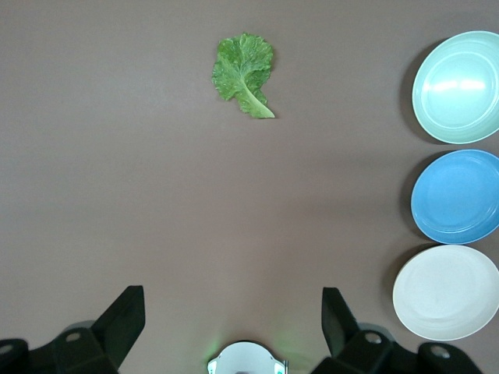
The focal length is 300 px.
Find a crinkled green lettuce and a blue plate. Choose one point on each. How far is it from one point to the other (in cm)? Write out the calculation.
Crinkled green lettuce: pixel (242, 69), depth: about 57.9 cm
Blue plate: pixel (454, 204), depth: about 62.4 cm
Offset in the image plane: about 51.3 cm
Depth offset = 62.4 - 57.9 = 4.5 cm
Total distance = sqrt(offset in the image plane^2 + depth offset^2) = sqrt(51.3^2 + 4.5^2) = 51.5 cm
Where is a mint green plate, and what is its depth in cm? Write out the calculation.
Location: (456, 82)
Opposite edges: (455, 36), (455, 143)
Span in the image = 143 - 36 = 107 px
Actual span: about 19.4 cm
Depth = focal length * actual span / span in the image = 300 * 19.4 / 107 = 54.4 cm
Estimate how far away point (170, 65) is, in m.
0.592
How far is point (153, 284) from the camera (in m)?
0.709
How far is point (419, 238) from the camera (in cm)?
65.1
